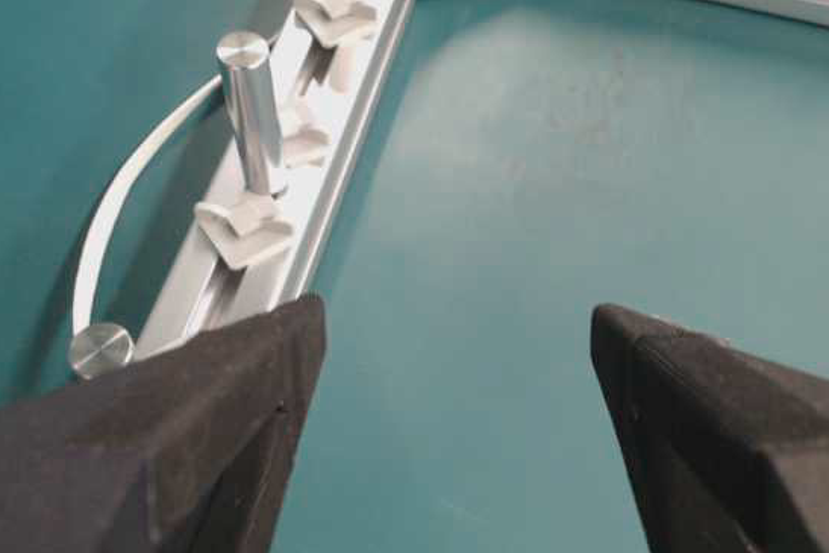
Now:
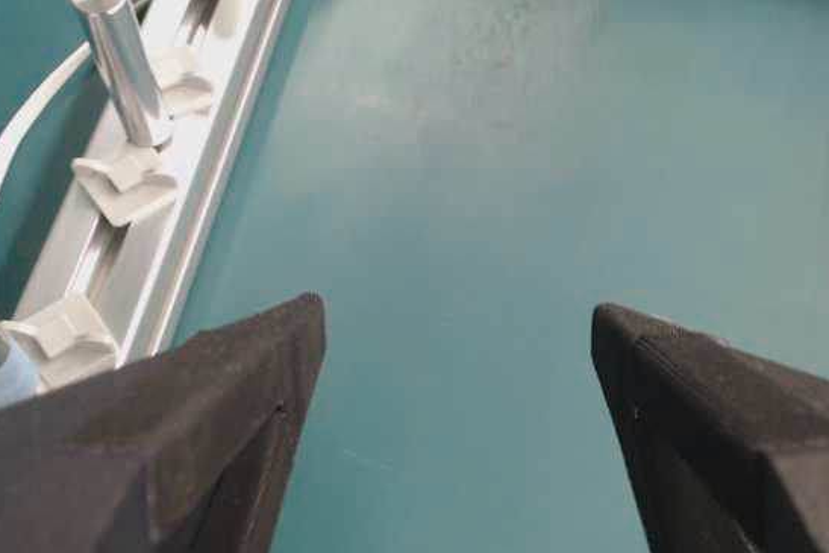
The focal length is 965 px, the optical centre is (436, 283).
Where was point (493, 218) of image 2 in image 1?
[587, 277]
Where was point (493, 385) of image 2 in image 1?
[586, 441]
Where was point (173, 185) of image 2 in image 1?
[289, 232]
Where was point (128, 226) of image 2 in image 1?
[244, 270]
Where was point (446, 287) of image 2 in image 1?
[541, 342]
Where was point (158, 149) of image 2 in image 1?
[275, 197]
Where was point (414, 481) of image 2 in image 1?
[508, 532]
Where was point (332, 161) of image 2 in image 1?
[432, 215]
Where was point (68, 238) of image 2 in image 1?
[189, 278]
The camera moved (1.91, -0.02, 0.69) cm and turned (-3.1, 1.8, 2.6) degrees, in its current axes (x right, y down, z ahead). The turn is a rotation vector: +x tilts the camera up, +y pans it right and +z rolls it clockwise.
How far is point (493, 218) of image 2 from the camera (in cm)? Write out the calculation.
In image 1: (587, 277)
Lens distortion: small
Corrected for the turn = (587, 277) rotated by (3.1, -1.8, -2.6) degrees = (555, 219)
Disparity in x = 555 - 493 = 62 px
Pixels from centre = 555 - 436 = 119 px
Depth = (focal length * move right - pixels from centre * move ahead) / disparity = (965 * 1.91 - 119 * 0.69) / 62 = (1843.15 - 82.11) / 62 = 1761.04 / 62 = 28.4 cm
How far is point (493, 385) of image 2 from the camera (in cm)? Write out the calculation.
In image 1: (586, 441)
Lens distortion: small
Corrected for the turn = (586, 441) rotated by (3.1, -1.8, -2.6) degrees = (560, 381)
Disparity in x = 560 - 493 = 67 px
Pixels from centre = 560 - 436 = 124 px
Depth = (focal length * move right - pixels from centre * move ahead) / disparity = (965 * 1.91 - 124 * 0.69) / 67 = (1843.15 - 85.56) / 67 = 1757.59 / 67 = 26.2 cm
